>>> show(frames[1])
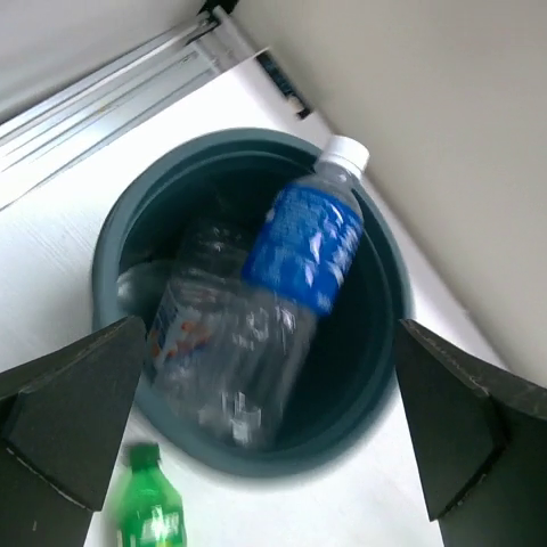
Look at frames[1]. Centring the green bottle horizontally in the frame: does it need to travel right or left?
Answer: right
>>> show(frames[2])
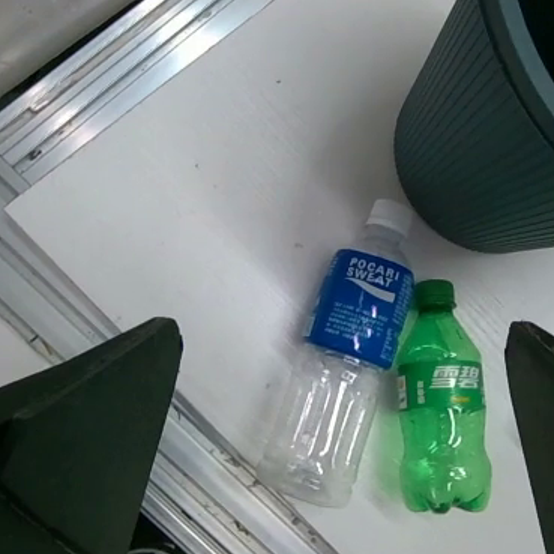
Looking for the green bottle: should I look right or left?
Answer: right
